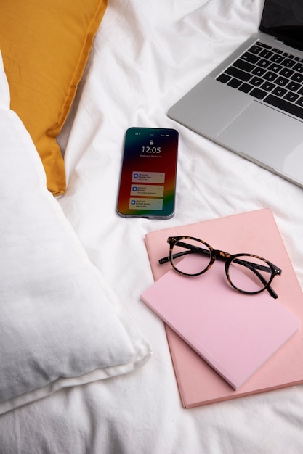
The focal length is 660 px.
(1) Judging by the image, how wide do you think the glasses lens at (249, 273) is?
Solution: 4.4 centimeters
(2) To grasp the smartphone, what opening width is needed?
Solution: 7.8 centimeters
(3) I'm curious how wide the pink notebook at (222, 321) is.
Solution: 13.4 centimeters
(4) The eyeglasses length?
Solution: 13.6 centimeters
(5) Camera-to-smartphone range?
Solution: 93.4 centimeters
